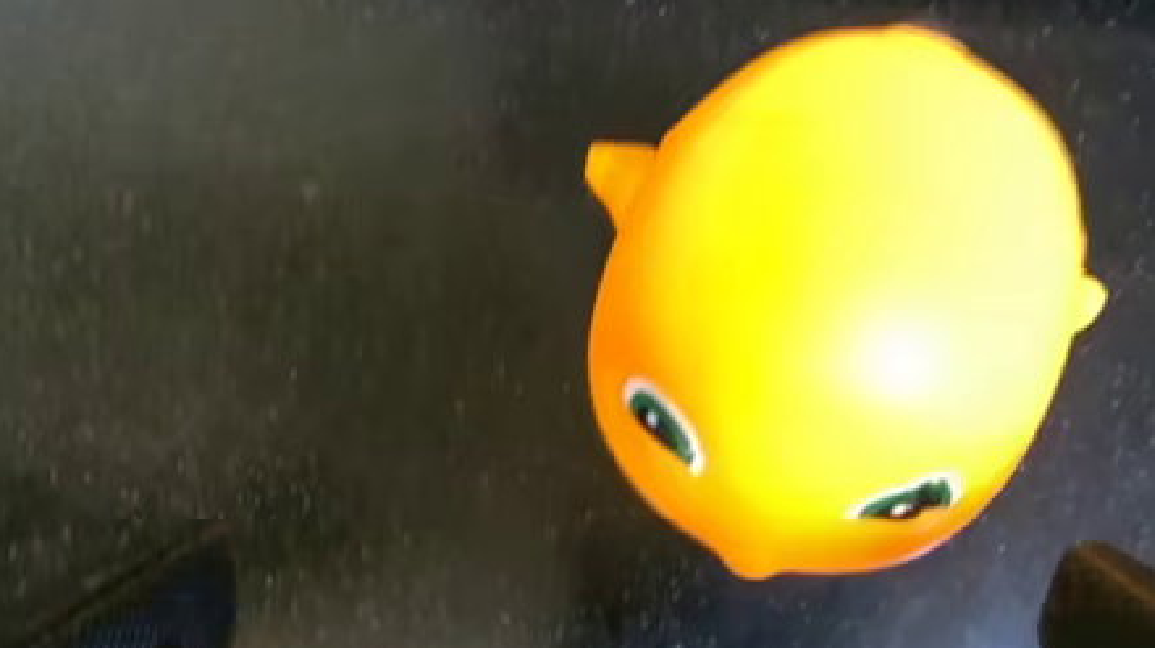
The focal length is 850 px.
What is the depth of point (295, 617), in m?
0.231
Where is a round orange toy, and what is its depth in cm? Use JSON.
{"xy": [838, 334], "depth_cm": 8.9}
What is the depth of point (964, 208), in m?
0.092
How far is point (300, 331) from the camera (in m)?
0.247
